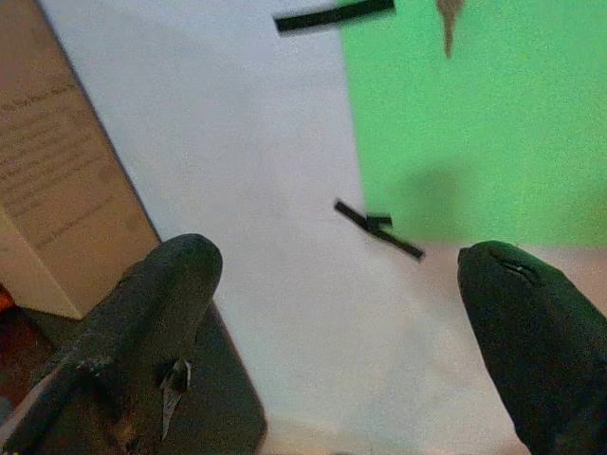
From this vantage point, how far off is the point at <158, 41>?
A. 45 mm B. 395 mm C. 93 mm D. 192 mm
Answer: B.
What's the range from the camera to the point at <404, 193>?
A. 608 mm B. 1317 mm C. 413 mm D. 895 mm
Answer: C.
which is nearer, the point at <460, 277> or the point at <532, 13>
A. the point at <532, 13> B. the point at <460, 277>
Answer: B.
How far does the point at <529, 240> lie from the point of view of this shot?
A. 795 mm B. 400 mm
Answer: B.
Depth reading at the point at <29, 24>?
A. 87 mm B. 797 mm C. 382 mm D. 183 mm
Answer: C.
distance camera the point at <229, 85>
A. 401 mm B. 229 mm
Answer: A.
